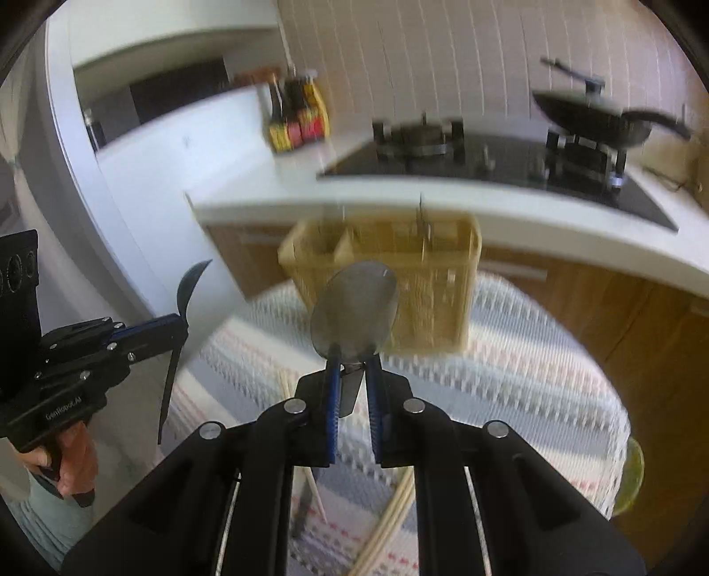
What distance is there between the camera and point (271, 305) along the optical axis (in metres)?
0.432

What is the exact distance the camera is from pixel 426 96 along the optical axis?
692 mm

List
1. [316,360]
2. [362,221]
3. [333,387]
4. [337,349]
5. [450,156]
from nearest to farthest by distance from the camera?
1. [333,387]
2. [337,349]
3. [362,221]
4. [316,360]
5. [450,156]

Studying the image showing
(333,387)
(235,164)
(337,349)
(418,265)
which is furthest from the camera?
(235,164)

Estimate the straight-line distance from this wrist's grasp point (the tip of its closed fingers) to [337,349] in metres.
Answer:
0.021

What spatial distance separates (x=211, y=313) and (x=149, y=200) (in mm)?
369

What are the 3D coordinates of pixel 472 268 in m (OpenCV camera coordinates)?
(0.096, -0.016, 0.205)

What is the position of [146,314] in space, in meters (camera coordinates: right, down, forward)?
(-0.531, 0.067, 0.556)

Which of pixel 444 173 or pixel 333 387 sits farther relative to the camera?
pixel 444 173

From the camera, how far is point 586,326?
1.167 feet

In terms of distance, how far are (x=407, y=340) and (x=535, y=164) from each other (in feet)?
1.223

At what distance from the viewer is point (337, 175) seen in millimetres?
486

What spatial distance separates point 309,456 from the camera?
0.209ft

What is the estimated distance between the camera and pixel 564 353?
246 millimetres

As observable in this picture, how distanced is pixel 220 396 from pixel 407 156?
548 millimetres

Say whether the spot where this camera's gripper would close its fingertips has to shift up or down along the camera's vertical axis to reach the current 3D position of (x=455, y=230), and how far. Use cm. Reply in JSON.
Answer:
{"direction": "up", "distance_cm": 9.4}

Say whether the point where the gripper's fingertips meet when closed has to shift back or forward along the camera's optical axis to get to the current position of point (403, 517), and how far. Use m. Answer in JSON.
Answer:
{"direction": "forward", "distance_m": 0.051}

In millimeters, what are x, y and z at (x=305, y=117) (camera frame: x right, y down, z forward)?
(-153, -551, 744)

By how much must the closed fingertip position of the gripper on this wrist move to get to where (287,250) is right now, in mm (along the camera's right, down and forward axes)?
(-67, -75, 139)

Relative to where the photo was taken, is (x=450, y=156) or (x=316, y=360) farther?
(x=450, y=156)

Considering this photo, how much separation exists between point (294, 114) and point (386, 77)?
328 mm

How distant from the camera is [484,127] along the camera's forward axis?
67.5 centimetres

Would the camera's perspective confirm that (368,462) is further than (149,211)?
No

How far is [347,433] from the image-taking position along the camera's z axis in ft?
0.847

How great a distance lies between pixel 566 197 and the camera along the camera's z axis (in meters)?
0.306

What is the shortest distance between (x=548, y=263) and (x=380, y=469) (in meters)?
0.351

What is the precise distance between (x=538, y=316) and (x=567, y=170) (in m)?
0.336
